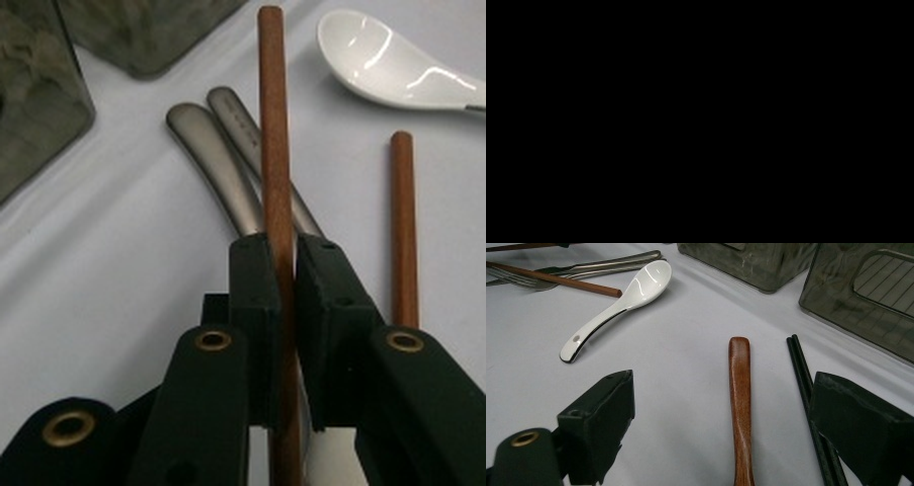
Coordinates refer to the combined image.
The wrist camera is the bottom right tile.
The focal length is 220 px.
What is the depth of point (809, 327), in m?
0.179
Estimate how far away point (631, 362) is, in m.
0.172
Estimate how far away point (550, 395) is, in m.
0.159
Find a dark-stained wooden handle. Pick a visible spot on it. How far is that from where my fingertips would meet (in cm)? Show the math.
Where the fingertips would meet: pixel (716, 381), depth ≈ 11.2 cm
Dark-stained wooden handle: pixel (738, 395), depth ≈ 14.0 cm
Ahead = object depth - fingertip depth = 14.0 - 11.2 = 2.8 cm
Right of the fingertips ≈ 1.6 cm
Down from the fingertips ≈ 1.1 cm
Total distance = √(ahead² + right² + down²) = √(2.8² + 1.6² + 1.1²) = 3.4 cm
